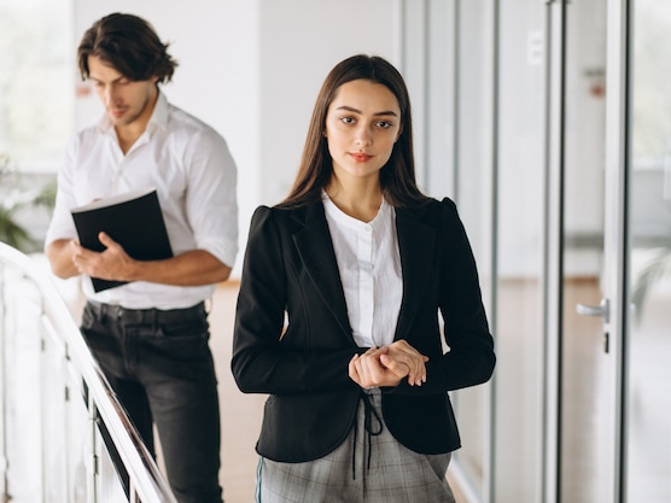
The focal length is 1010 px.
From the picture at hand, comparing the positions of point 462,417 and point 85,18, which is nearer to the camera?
point 462,417

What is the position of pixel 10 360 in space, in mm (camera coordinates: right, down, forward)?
(-1470, 491, 4557)

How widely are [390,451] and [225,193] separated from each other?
4.29 feet

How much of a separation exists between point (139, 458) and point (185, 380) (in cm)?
110

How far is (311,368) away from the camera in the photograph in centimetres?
165

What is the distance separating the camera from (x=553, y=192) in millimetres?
3066

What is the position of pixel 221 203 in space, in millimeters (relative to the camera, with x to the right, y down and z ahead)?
(-318, -135, 2808)

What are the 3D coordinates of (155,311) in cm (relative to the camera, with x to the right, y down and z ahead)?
(-50, 17, 281)

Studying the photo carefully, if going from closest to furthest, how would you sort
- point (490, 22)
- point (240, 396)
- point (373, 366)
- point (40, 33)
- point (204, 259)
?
point (373, 366)
point (204, 259)
point (490, 22)
point (240, 396)
point (40, 33)

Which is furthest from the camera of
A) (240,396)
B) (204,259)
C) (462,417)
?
(240,396)

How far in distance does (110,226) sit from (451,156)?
2487 mm

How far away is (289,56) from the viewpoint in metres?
9.86

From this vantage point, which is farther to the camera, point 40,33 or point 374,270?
point 40,33

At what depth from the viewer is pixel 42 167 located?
42.2 feet

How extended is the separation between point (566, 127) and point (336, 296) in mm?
1525

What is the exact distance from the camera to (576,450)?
9.63ft

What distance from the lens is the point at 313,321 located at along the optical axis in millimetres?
1687

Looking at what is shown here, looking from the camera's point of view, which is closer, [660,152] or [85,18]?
[660,152]

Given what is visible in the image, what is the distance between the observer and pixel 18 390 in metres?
4.66

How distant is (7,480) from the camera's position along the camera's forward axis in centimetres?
452

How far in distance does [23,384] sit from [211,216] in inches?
88.0

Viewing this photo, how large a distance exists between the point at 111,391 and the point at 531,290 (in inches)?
67.3

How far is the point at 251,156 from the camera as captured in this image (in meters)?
10.9
